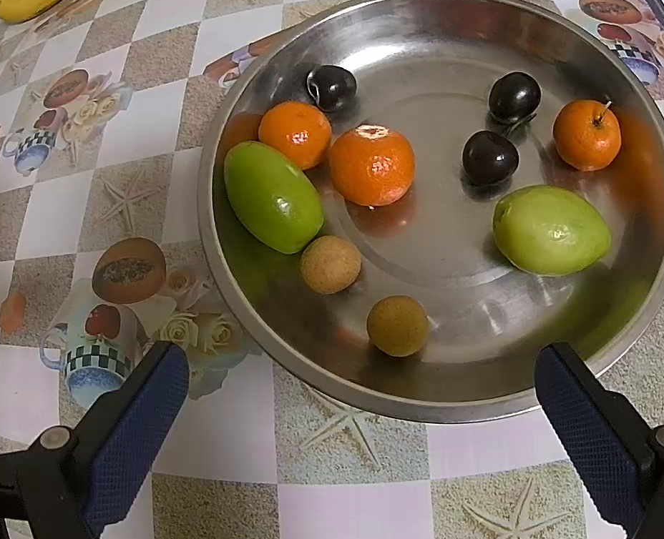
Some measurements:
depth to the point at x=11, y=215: 11 inches.
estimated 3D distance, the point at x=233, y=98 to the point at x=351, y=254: 4 inches.
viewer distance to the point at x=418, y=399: 6 inches.
